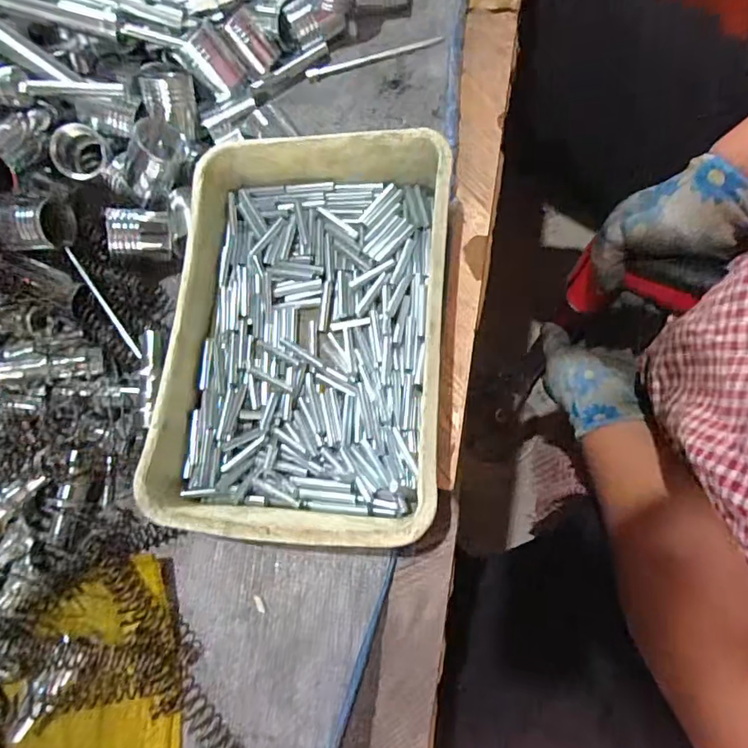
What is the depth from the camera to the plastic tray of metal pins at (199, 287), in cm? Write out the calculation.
Edges: (291, 136), (291, 544)
Physical size across the view: about 20.2 cm
Size in pixels = 544 - 136 = 408 px
Focal length: about 520 px
Distance = focal length * physical size / size in pixels = 520 * 20.2 / 408 = 25.7 cm
